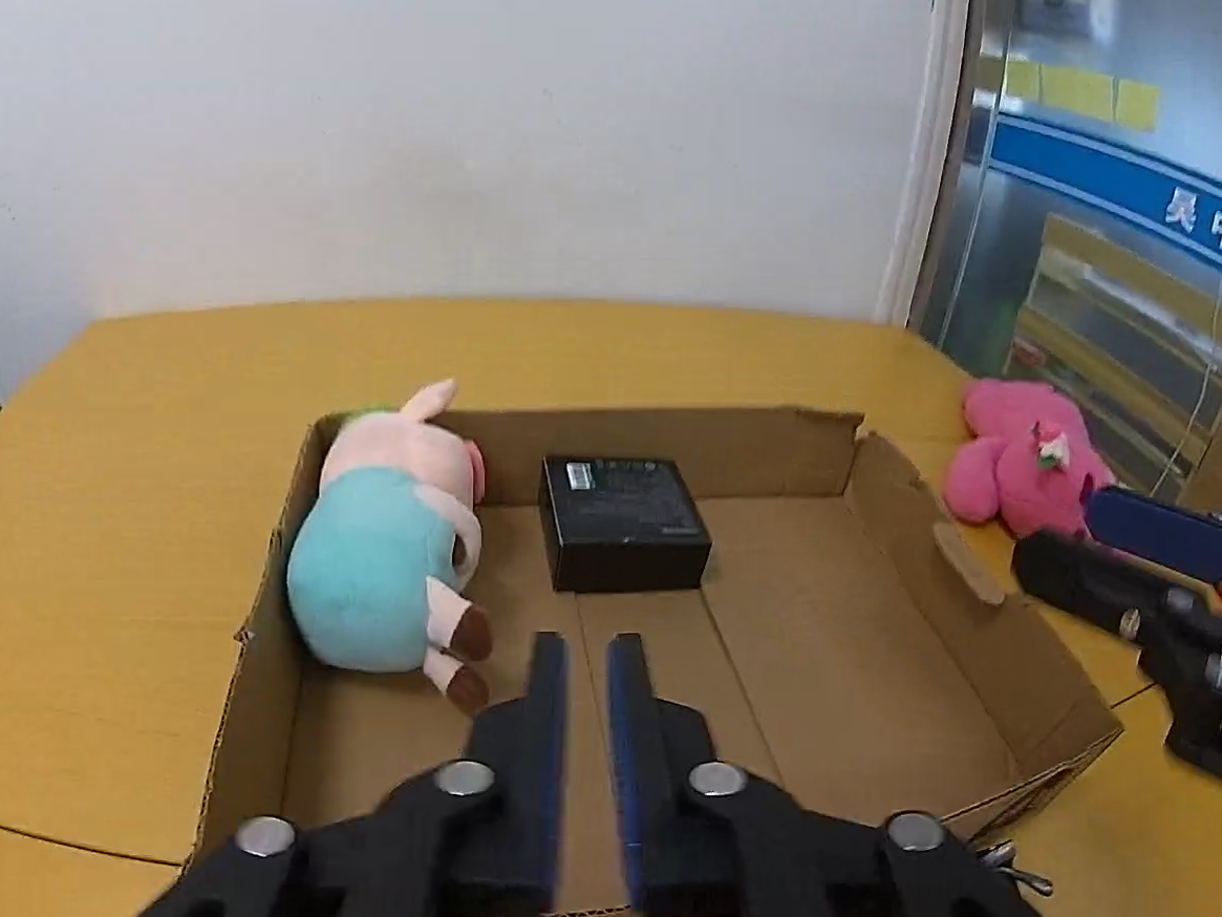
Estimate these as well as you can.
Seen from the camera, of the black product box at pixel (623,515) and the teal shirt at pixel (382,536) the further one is the black product box.
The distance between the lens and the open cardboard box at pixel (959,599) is 39.4 centimeters.
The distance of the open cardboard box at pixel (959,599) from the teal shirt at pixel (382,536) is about 37.8 centimeters.
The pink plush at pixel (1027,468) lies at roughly 49.8 centimeters from the camera.
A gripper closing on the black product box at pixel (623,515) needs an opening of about 10.5 centimeters.
